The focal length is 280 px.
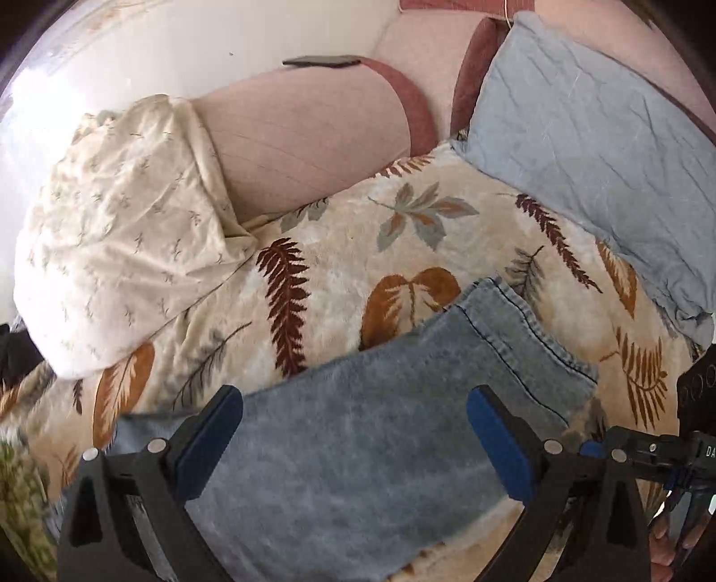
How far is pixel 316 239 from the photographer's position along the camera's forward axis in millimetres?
352

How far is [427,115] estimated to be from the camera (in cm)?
44.6

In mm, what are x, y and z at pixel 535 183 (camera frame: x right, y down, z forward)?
(316, -215, 363)

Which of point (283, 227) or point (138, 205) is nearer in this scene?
point (138, 205)

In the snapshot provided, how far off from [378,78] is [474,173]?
25.9 centimetres

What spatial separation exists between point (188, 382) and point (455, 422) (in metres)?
0.26

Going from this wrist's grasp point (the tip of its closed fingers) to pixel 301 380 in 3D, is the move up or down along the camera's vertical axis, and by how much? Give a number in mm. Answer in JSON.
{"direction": "down", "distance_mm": 27}

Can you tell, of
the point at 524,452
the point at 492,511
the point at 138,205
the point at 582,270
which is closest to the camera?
the point at 524,452

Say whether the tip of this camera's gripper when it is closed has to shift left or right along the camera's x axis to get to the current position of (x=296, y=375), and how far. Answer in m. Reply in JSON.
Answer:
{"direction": "left", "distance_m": 0.050}

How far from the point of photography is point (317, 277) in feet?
1.02

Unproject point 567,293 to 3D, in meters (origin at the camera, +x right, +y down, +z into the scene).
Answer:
(0.261, -0.017, 0.261)

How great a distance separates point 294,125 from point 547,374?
453mm

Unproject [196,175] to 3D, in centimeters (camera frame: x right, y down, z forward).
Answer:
(-20.2, -17.0, 28.3)

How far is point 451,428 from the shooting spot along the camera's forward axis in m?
0.19

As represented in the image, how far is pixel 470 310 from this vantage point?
0.817 feet

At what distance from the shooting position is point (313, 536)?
0.496 feet

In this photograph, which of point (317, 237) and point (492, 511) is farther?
point (317, 237)

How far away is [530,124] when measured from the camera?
12.65 inches

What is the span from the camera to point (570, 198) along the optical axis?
32.9cm

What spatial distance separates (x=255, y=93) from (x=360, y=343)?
1.367 ft

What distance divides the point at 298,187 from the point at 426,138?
0.945ft

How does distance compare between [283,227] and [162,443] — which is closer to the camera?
[162,443]

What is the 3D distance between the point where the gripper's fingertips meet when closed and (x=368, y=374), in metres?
0.10

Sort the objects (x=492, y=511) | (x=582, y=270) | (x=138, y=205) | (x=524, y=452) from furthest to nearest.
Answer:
(x=582, y=270) → (x=138, y=205) → (x=492, y=511) → (x=524, y=452)

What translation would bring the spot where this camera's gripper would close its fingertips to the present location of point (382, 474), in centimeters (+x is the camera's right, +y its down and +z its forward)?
(2.2, 8.9, 4.7)

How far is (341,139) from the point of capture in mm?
386

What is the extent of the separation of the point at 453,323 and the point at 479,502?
6.31 inches
